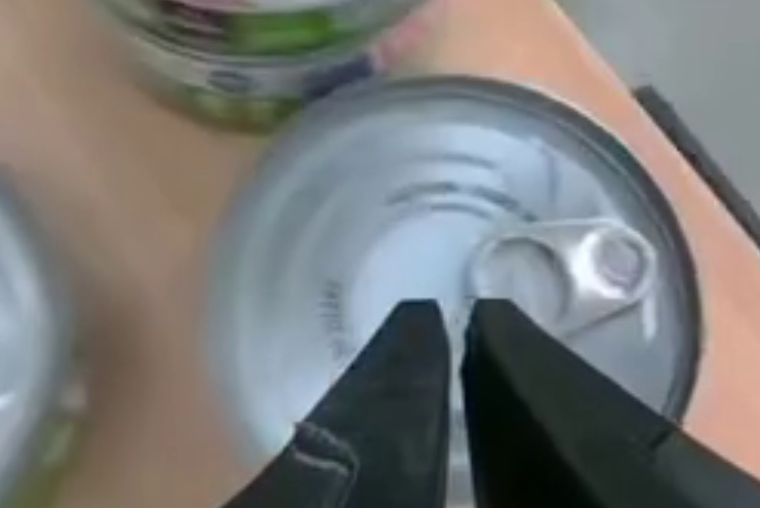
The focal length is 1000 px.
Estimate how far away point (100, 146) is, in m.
0.216
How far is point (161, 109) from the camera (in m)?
0.221
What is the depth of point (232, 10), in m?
0.174
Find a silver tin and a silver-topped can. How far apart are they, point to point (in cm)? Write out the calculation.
Silver tin: pixel (438, 186), depth ≈ 17.6 cm
Silver-topped can: pixel (241, 7), depth ≈ 17.3 cm
Offset in the image plane ≈ 4.6 cm
Depth offset = 17.6 - 17.3 = 0.3 cm
Distance = √(offset in the image plane² + depth offset²) = √(4.6² + 0.3²) = 4.6 cm
